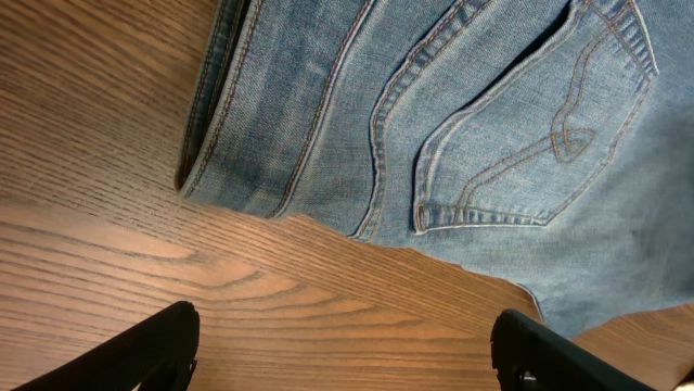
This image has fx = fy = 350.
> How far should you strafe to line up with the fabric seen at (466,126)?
About 2.8 inches to the right.
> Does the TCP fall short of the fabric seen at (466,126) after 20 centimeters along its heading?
Nope
